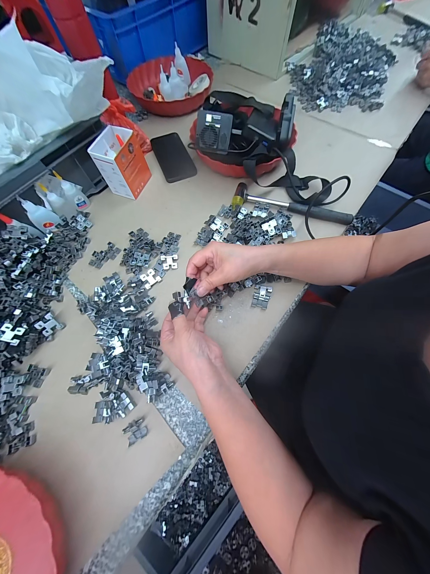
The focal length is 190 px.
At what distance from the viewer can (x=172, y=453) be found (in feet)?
0.897

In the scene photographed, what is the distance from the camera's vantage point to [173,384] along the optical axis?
30.4 cm

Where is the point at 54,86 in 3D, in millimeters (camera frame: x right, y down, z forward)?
(-239, -299, 289)

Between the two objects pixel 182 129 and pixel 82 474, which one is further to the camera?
pixel 182 129

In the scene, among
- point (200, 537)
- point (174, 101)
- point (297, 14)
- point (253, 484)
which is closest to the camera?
point (253, 484)

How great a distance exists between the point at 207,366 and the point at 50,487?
27.1 cm

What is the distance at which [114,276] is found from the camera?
37.6 centimetres

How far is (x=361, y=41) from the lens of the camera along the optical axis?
0.634 meters

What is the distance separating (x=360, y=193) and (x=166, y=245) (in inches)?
22.59

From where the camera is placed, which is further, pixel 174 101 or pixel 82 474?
pixel 174 101

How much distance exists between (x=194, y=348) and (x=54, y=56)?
50.4cm

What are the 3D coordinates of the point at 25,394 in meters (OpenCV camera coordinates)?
(-0.300, 0.170, 0.307)

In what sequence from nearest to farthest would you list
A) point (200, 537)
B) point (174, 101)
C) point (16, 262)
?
point (16, 262) → point (174, 101) → point (200, 537)

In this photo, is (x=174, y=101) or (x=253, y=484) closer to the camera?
(x=253, y=484)

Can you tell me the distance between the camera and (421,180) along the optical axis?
2.130 ft

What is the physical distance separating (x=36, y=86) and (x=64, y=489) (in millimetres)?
571

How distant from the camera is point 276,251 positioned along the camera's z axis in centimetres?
29.3

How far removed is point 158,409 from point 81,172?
49.6 centimetres

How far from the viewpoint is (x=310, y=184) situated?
0.441 metres

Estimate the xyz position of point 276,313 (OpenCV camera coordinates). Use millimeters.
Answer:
(109, 47, 342)

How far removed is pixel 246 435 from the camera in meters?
0.230

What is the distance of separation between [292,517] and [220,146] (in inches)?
24.30

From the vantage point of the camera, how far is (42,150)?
0.344 m
